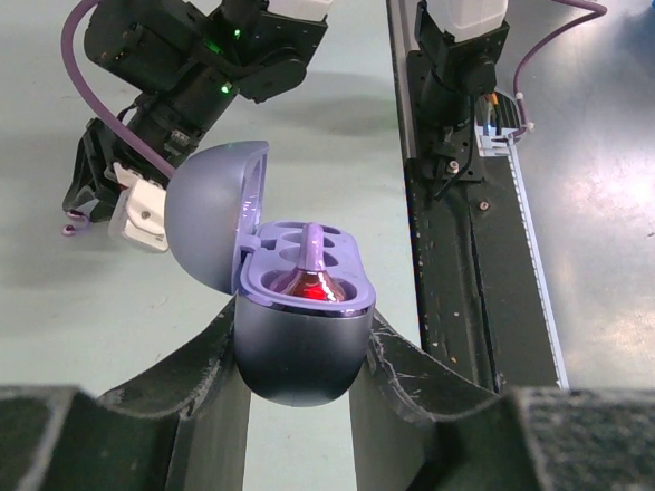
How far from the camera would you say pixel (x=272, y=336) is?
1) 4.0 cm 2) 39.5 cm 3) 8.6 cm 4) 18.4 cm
3
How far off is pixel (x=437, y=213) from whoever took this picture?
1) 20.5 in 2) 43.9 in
1
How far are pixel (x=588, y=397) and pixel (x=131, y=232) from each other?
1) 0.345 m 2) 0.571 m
1
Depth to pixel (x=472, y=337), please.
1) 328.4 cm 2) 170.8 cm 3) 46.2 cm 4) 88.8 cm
3
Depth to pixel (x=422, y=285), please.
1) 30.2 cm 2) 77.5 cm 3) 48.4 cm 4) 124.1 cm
3
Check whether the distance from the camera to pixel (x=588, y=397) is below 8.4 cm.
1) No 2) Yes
2
